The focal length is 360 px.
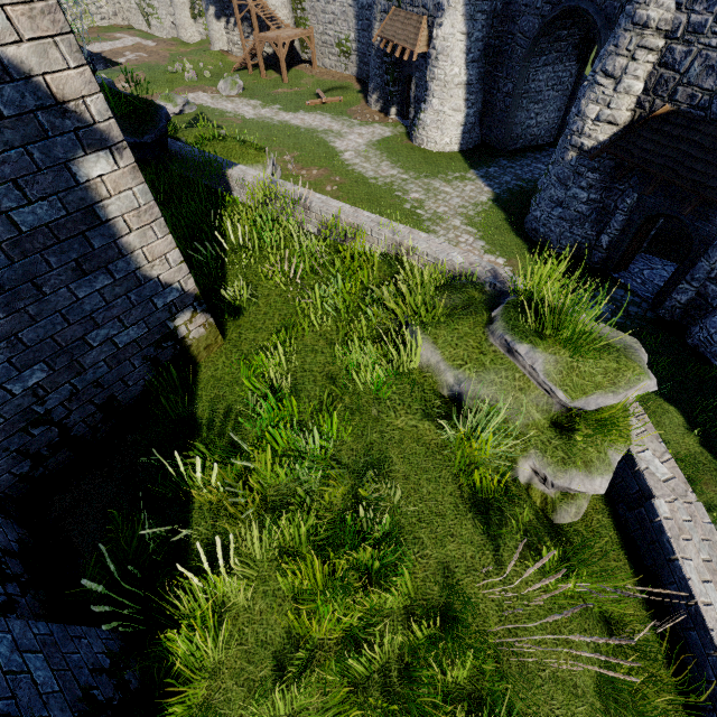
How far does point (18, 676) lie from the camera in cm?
199

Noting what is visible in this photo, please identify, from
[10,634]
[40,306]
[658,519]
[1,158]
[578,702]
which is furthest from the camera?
[658,519]

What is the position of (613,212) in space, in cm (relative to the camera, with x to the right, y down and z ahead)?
(940, -539, 1323)

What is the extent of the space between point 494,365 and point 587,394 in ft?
3.40

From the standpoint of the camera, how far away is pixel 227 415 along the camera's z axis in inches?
186

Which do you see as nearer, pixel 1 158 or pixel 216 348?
pixel 1 158

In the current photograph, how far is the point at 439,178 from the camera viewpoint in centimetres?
1983

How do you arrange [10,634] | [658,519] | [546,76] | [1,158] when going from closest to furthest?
[10,634]
[1,158]
[658,519]
[546,76]

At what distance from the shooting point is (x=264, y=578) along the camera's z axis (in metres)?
3.51

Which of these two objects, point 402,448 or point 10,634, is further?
point 402,448

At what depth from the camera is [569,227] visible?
571 inches

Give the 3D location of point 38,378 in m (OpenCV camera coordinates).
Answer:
(-3.28, 0.20, 3.67)

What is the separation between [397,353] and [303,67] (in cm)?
4085

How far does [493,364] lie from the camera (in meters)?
4.50

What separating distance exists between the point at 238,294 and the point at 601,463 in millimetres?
5624

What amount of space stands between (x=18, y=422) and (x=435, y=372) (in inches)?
186

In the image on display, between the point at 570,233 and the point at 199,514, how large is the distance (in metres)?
16.3

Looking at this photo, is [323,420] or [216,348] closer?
[323,420]

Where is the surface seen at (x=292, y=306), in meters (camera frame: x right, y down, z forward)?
(-1.11, -0.88, 6.07)

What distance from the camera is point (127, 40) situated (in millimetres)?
45031

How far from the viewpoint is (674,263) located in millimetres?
14297

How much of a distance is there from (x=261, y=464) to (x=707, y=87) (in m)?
14.8

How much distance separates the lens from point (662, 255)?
14.6m
